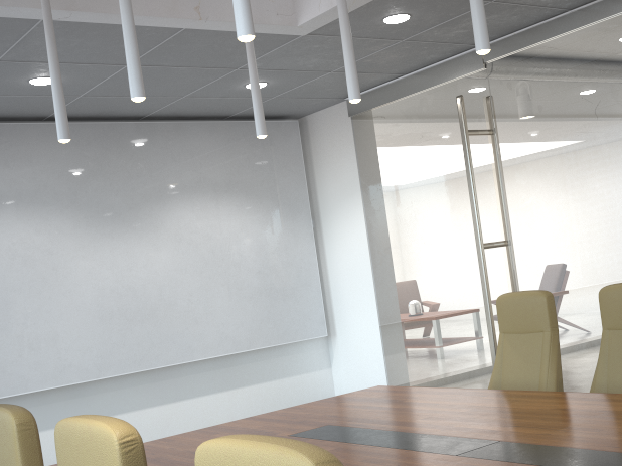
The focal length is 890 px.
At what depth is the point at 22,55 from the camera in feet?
21.1

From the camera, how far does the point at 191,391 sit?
30.4 feet

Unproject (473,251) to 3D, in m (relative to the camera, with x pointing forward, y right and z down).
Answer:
(8.28, 1.52, 0.17)

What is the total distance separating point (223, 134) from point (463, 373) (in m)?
3.56

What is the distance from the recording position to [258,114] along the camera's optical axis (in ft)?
19.3

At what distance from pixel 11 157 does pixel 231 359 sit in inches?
121

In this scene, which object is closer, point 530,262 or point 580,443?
point 580,443

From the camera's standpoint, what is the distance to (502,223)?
7.96 meters

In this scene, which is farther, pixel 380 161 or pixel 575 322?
pixel 380 161

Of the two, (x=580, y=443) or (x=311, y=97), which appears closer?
(x=580, y=443)

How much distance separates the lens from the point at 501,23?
730 centimetres

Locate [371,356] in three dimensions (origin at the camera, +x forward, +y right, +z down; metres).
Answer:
(9.69, 0.67, 1.35)

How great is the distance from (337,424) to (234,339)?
4.84m

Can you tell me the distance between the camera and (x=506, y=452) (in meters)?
3.45

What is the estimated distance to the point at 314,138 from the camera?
1021 centimetres

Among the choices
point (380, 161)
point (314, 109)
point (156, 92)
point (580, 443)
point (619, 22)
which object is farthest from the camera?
point (314, 109)

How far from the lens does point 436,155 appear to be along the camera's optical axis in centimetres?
859

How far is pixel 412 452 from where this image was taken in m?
3.69

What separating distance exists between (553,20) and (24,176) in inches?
192

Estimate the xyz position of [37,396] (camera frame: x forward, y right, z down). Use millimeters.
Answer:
(8340, -2547, 1522)

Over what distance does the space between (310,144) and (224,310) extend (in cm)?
223

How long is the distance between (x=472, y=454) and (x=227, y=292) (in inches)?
240

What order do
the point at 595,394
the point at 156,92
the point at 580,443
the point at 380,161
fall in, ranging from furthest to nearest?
the point at 380,161
the point at 156,92
the point at 595,394
the point at 580,443
